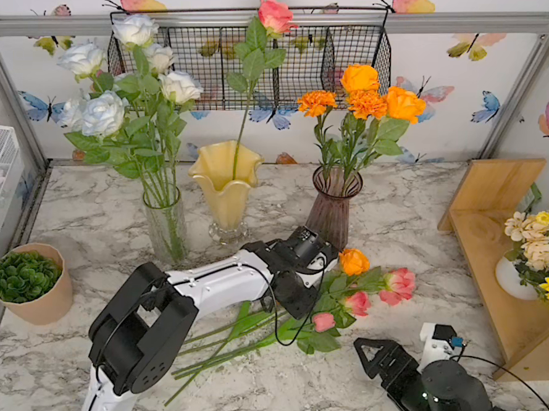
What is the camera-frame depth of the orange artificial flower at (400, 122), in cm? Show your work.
Physical size ≈ 12.0 cm
Edge pixels: (390, 155), (409, 88)
Apparent size = sqrt((409 - 390)^2 + (155 - 88)^2) = 70 px
Focal length ≈ 470 px
Depth = focal length * physical size / apparent size = 470 * 12.0 / 70 = 80.6 cm
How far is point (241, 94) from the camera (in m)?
0.902
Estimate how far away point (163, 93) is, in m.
0.815
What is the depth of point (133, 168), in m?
0.871
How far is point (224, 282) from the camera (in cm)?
60.8
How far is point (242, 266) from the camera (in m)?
0.655
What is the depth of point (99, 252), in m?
1.062
